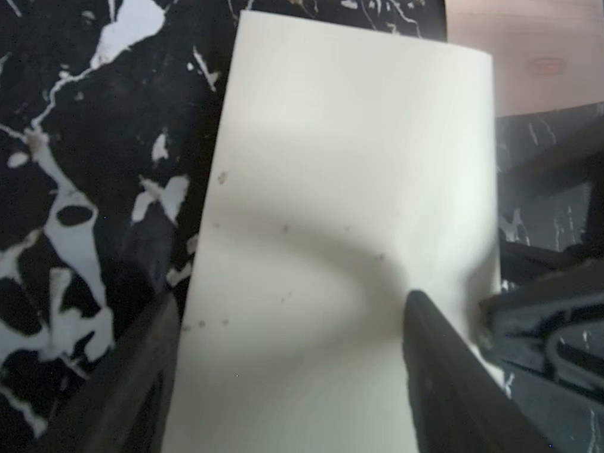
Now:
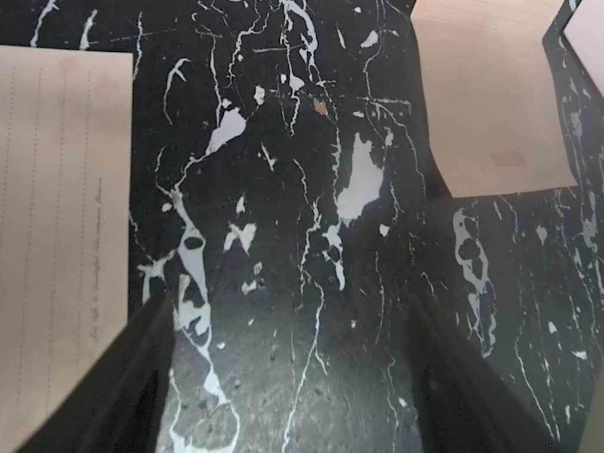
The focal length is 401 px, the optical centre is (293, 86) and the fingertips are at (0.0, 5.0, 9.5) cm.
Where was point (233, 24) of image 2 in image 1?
out of view
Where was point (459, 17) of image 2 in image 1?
out of view
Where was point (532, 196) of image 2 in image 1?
[572, 113]
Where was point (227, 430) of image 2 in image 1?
out of view
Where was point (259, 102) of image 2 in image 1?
out of view
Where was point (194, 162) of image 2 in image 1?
[69, 80]
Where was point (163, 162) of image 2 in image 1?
[5, 82]
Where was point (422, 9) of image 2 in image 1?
out of view
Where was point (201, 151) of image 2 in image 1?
[82, 62]
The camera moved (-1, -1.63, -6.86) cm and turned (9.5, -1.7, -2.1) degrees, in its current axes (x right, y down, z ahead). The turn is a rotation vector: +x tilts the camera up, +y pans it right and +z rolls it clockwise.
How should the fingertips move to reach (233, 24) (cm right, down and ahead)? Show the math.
Same point in image 1: out of view, so can't triangulate
Depth by eye ≈ 18.7 cm
Right of the camera ≈ -2.8 cm
Down from the camera ≈ -2.7 cm
From the fingertips = (right, down, depth) − fingertips = (-2.8, -2.7, 18.7) − (0.0, 5.0, 9.5) = (-2.8, -7.7, 9.2) cm
Would the fingertips close on that exact spot? no
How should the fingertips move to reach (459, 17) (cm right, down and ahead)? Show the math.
Same point in image 1: out of view, so can't triangulate
Depth by eye ≈ 26.0 cm
Right of the camera ≈ 10.8 cm
Down from the camera ≈ -4.2 cm
From the fingertips = (right, down, depth) − fingertips = (10.8, -4.2, 26.0) − (0.0, 5.0, 9.5) = (10.8, -9.2, 16.5) cm
Would the fingertips close on that exact spot? no
